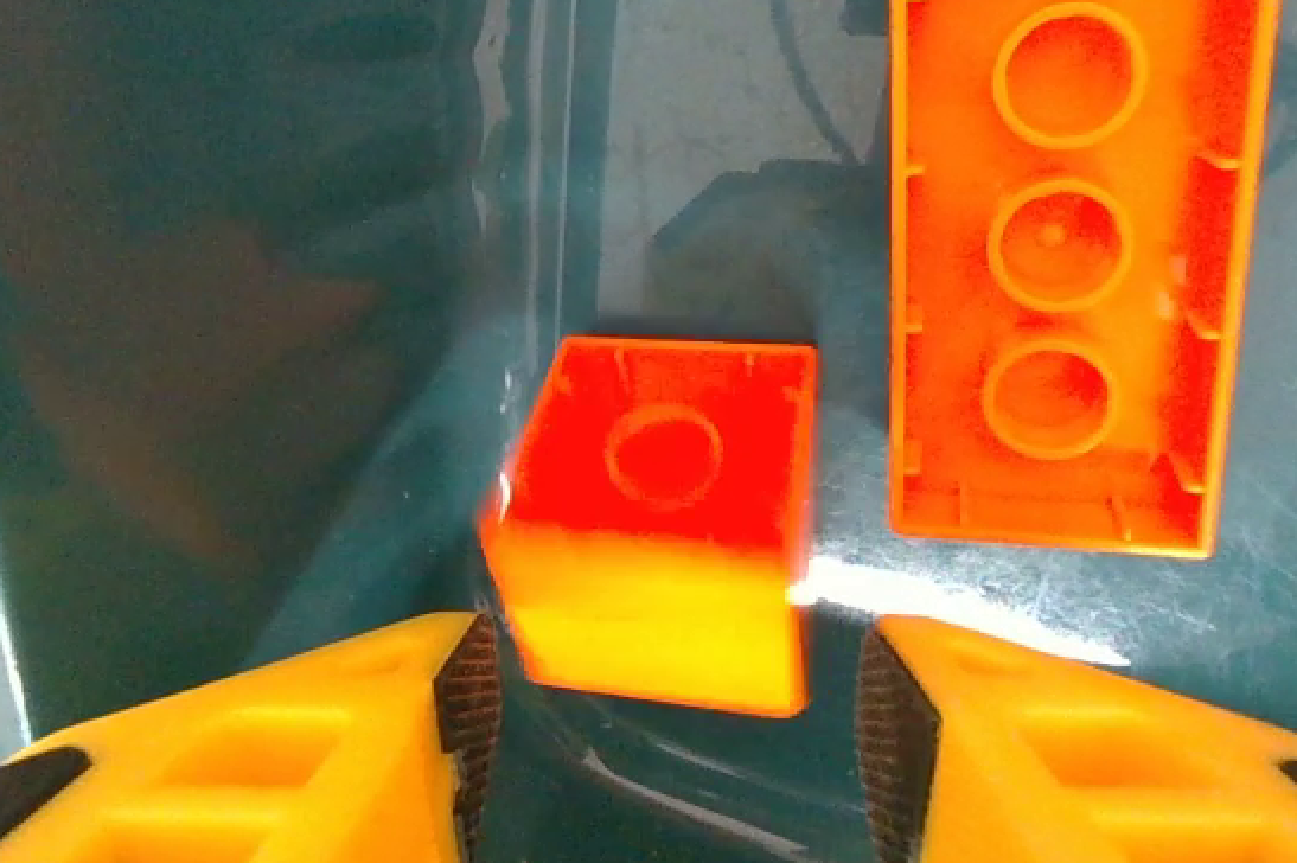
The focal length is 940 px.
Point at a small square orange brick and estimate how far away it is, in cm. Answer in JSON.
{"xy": [665, 510], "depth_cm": 9.7}
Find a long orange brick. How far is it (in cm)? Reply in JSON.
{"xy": [1087, 216], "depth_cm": 9.0}
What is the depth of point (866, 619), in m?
0.122
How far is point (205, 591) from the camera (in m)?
0.087
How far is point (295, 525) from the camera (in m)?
0.097
